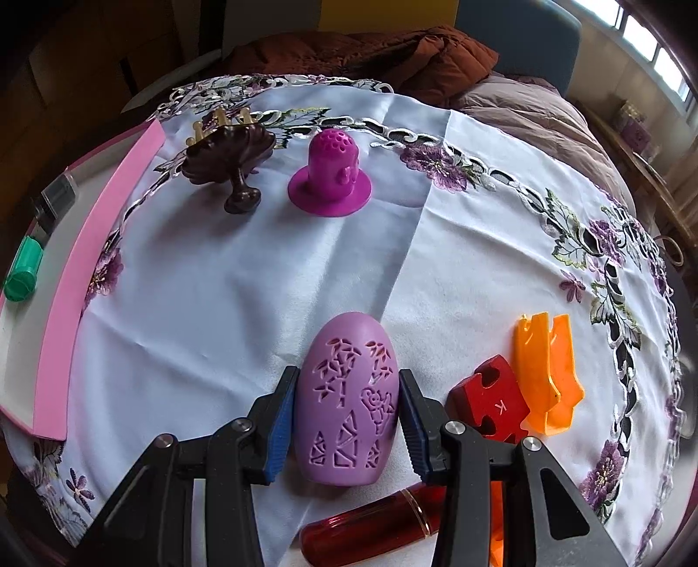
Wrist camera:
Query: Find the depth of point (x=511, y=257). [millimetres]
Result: 157 mm.
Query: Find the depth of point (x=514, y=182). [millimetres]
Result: 193 mm.
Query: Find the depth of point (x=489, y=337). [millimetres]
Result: 135 mm.
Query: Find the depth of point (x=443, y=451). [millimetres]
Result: 71 mm.
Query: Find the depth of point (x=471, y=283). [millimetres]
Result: 147 mm.
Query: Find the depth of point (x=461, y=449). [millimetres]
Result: 66 mm.
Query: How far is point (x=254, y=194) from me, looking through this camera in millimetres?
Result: 145 mm.
